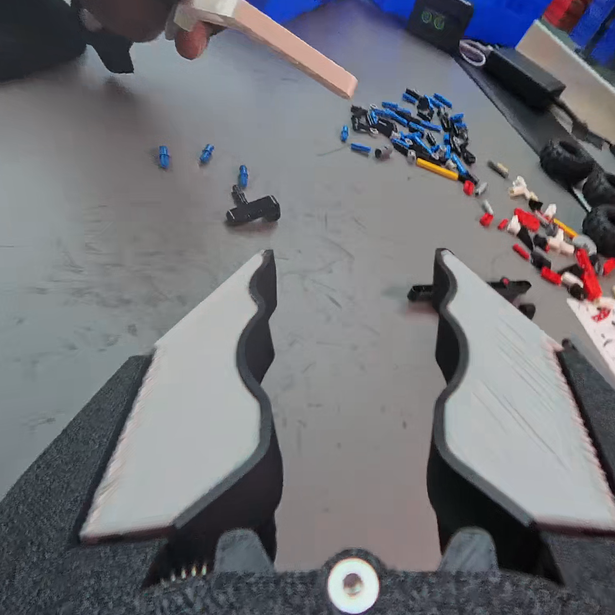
> What's the distance to pixel (93, 133) from the camera position (centimetres)?
About 28.3 cm.
> Tell me which of pixel (517, 224) and pixel (72, 193) is more distant from the lens.
Pixel (517, 224).
> Can you measure pixel (51, 350) to pixel (604, 500) (centimetres)?
About 19.9 cm.
